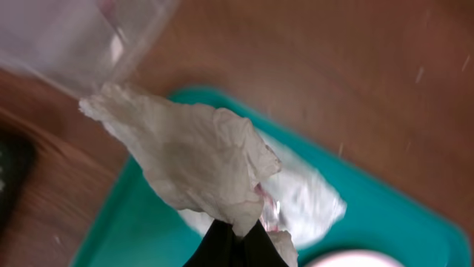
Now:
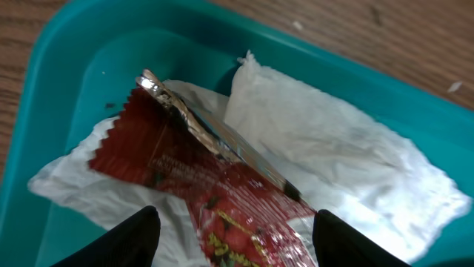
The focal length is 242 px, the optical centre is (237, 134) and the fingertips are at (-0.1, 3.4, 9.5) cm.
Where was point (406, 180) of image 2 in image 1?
[311, 188]
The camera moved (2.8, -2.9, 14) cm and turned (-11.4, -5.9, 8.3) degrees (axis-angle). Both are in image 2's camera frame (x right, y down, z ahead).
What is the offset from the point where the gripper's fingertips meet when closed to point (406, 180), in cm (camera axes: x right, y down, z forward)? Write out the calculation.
Same point in image 1: (311, 188)
Lens distortion: small
Without the rotation = (311, 188) rotated by (11.4, 5.9, -8.3) degrees = (341, 127)
Shift in x = 341 - 406 = -65 px
Pixels from centre = 341 - 237 = 104 px
Depth = (focal length * move right - pixels from centre * move ahead) / shift = (242 * 2.8 - 104 * 14) / (-65) = (677.6 - 1456) / (-65) = -778.4 / (-65) = 12.0 cm
Right of the camera = (x - centre x) * depth / focal length = (406 - 237) * 12.0 / 242 = 8.4 cm
Down from the camera = (y - centre y) * depth / focal length = (180 - 134) * 12.0 / 242 = 2.3 cm
From the fingertips = (right, down, depth) - fingertips = (8.4, 2.3, 12.0) - (-0.1, 3.4, 9.5) = (8.5, -1.1, 2.5) cm
Between the fingers? no
